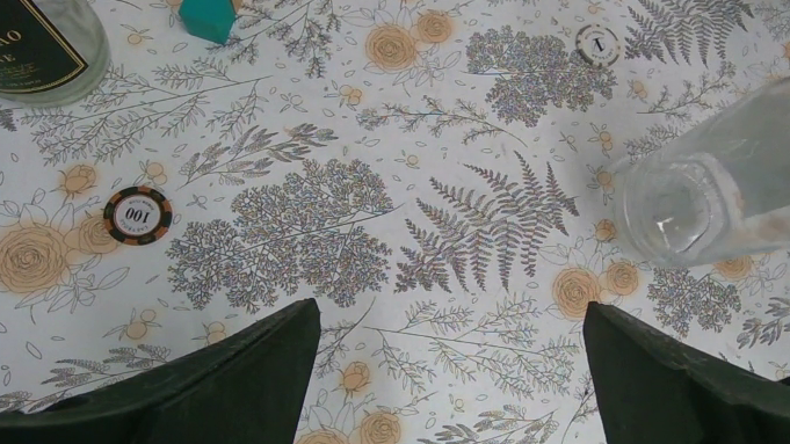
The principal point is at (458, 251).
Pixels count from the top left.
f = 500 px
Q1. Estimate the round token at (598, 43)'s position minus the fingertip point, component-wise along the camera axes x right, y down, z forward, in cm.
A1. (12.2, -19.7, 27.6)

Q2. Compute the offset of the poker chip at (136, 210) from the fingertips (where they meet when closed) in the camera frame, x right, y down, z forward, in cm.
A2. (-20.7, -4.5, 17.2)

